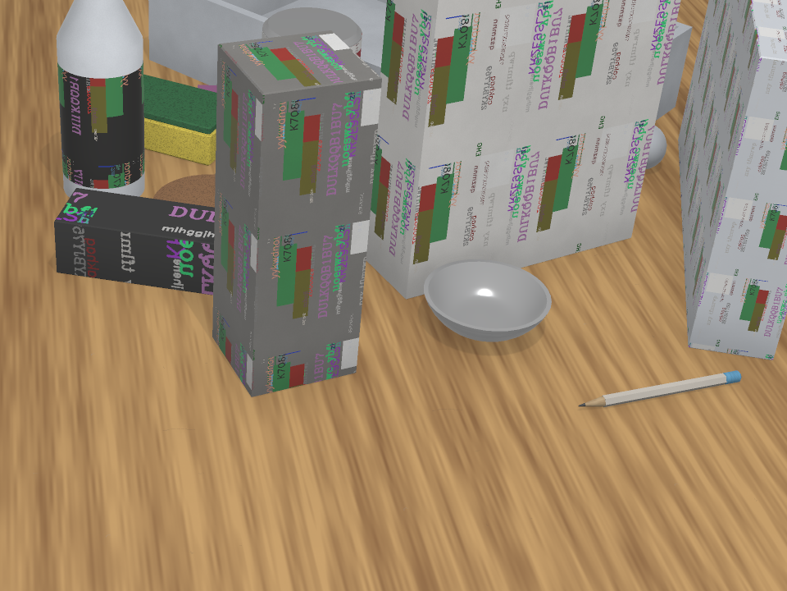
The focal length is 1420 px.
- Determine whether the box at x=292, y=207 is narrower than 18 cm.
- yes
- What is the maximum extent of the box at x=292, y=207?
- Around 21.2 cm, longest side.
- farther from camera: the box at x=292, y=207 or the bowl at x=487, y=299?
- the bowl
